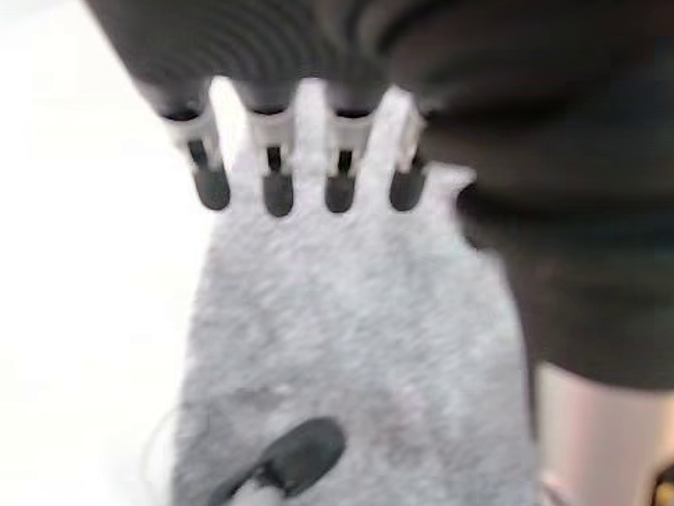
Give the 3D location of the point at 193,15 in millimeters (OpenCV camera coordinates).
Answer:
(-23, -37, 73)

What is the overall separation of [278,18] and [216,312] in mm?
580

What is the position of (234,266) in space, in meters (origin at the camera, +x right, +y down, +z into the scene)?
(-0.156, 0.021, 0.650)

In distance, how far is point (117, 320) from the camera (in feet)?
1.941

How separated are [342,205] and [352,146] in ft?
0.127

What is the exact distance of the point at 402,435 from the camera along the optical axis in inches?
22.40

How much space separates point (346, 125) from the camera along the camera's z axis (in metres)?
0.126

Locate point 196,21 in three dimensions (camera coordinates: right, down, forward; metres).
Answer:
(-0.023, -0.037, 0.074)

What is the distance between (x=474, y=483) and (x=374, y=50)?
0.614m

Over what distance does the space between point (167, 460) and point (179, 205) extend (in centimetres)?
38.1

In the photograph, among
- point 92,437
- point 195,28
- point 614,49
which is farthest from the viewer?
point 92,437

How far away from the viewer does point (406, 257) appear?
27.13 inches

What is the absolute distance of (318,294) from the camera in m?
0.646

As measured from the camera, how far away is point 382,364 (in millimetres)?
609

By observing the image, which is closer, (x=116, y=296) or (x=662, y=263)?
(x=662, y=263)

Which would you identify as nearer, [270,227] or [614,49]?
[614,49]

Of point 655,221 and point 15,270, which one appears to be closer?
point 655,221

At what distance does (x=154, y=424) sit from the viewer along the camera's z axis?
537 millimetres

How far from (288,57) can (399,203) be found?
9.1 centimetres

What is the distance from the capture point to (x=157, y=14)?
73mm

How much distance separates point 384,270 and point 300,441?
28.5 centimetres

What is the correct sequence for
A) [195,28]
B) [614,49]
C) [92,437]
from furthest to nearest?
[92,437]
[195,28]
[614,49]

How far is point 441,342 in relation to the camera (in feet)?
2.082
